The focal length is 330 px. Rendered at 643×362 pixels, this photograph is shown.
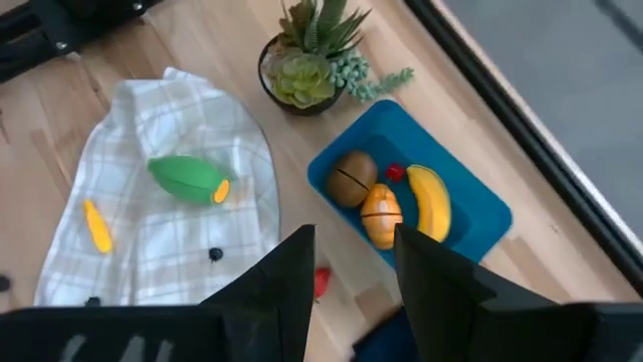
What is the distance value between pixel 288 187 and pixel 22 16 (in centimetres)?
41.2

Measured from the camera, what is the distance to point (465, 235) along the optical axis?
15.02 inches

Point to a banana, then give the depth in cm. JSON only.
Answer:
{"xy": [430, 201], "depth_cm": 35.8}

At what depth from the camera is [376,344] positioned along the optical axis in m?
0.350

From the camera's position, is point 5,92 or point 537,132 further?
point 5,92

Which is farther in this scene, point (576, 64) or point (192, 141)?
point (576, 64)

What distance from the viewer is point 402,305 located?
0.368 m

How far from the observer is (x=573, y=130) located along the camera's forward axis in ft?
4.290

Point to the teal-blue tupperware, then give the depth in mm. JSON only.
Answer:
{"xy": [472, 217], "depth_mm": 384}

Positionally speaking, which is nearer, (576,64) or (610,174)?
(610,174)

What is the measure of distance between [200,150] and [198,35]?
0.176 metres

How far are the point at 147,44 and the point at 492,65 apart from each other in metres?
0.456

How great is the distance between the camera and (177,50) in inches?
17.09

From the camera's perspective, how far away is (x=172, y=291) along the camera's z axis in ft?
1.159

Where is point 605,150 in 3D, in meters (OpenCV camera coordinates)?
(1.104, -0.124, 1.289)

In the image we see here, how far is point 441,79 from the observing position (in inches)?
16.70

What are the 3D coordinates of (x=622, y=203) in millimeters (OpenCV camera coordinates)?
(1129, 85, 1242)

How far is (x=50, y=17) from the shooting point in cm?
41.1

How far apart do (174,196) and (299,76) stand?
0.193m
